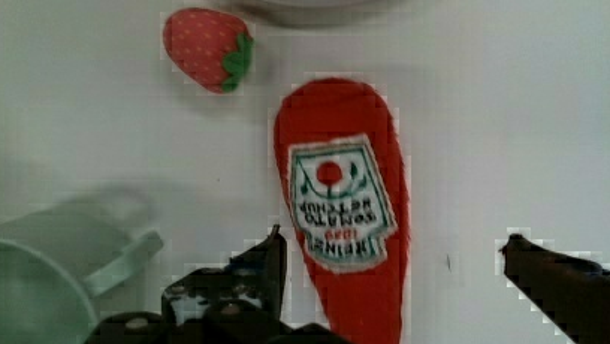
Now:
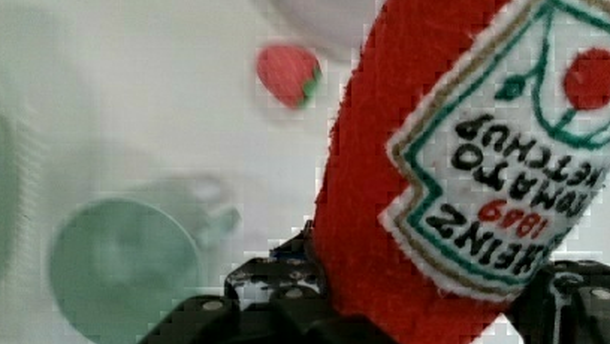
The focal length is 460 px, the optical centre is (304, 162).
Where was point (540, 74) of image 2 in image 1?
moved
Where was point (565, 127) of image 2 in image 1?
moved
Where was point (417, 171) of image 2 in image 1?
moved
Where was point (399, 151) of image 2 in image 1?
moved
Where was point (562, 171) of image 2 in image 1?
moved
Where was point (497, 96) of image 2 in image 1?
moved
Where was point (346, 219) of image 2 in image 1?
moved
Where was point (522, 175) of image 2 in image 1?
moved
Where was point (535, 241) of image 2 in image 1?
on the gripper
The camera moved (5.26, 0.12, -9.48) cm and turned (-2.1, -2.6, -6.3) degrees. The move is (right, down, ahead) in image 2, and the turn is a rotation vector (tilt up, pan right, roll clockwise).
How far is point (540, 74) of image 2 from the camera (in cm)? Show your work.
Same point in image 1: it moved, so can't triangulate
Depth by eye ≈ 8.5 cm
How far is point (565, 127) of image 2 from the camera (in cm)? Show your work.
Same point in image 1: it moved, so can't triangulate
Depth by eye ≈ 9.0 cm
